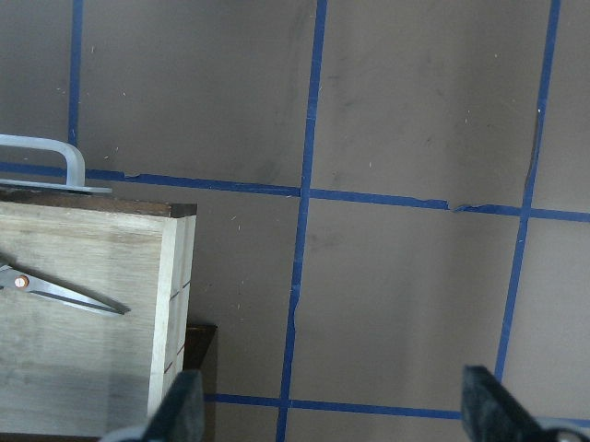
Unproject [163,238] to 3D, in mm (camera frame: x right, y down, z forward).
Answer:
(-93, 14, 291)

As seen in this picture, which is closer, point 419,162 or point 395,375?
point 419,162

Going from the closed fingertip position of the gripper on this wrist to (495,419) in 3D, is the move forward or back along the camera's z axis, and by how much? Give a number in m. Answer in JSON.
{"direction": "back", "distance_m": 0.039}

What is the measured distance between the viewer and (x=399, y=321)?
18.76 inches

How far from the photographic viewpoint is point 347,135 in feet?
1.473

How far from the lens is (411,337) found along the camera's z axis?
1.571 feet

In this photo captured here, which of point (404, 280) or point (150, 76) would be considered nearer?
point (150, 76)

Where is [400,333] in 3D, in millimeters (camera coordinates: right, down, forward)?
(112, 130, 478)

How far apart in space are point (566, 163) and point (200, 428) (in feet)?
1.529

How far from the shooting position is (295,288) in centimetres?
46.9

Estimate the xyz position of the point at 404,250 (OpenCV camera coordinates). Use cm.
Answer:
(11.3, 3.6, 46.6)

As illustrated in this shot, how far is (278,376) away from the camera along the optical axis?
0.482 meters

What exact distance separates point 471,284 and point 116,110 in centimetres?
42.5

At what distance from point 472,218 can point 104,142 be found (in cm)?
40.0

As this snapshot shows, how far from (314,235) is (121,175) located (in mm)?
215

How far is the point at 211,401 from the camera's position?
1.580 feet

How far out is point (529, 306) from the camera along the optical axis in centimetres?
47.7

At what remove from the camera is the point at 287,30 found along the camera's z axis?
0.434 m

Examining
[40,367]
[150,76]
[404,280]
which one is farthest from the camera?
[404,280]

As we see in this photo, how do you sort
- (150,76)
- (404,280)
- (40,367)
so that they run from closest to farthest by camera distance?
(40,367) < (150,76) < (404,280)

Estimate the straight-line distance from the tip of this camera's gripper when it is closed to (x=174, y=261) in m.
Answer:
0.171

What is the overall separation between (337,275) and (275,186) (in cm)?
11.9

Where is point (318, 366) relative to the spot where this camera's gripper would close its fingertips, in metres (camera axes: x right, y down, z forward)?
(0.009, 0.107, 0.321)

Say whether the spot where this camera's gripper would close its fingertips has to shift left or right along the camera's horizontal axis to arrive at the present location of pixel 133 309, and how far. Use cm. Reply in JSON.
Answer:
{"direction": "left", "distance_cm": 14.5}

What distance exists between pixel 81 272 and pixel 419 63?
375 mm

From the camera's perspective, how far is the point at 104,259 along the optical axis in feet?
1.108

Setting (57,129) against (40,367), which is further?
(57,129)
